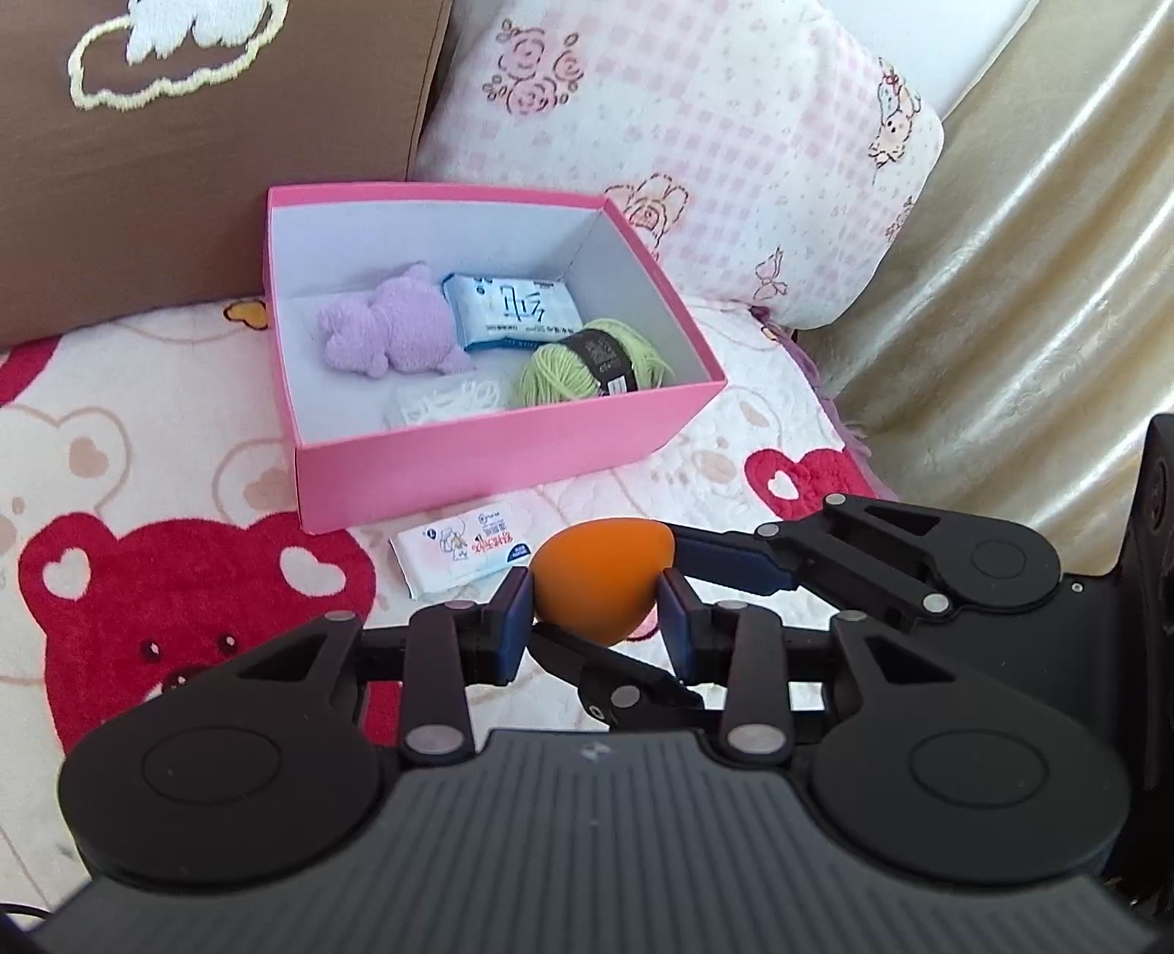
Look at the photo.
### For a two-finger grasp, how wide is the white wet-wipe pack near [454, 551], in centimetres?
I'd say 4.2 cm.

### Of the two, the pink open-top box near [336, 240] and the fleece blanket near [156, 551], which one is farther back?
That would be the pink open-top box.

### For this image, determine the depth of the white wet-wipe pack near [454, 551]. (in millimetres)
Roughly 324 mm.

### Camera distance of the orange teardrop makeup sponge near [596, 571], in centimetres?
15.1 cm from the camera.

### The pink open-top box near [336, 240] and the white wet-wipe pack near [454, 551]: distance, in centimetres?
24.1 cm

